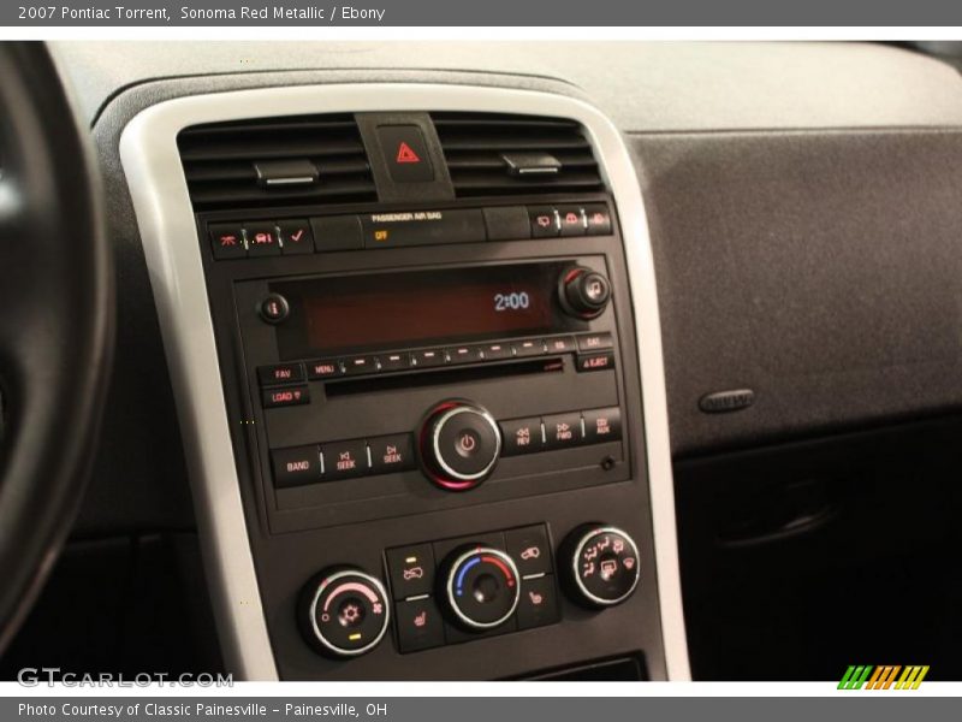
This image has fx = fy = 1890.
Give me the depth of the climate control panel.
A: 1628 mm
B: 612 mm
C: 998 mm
C: 998 mm
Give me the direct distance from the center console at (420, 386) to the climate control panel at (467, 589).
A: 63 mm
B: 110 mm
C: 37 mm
B: 110 mm
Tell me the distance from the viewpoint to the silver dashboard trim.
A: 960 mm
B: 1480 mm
A: 960 mm
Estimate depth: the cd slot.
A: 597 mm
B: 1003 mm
B: 1003 mm
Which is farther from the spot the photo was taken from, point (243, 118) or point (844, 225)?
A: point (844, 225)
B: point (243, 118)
A: point (844, 225)
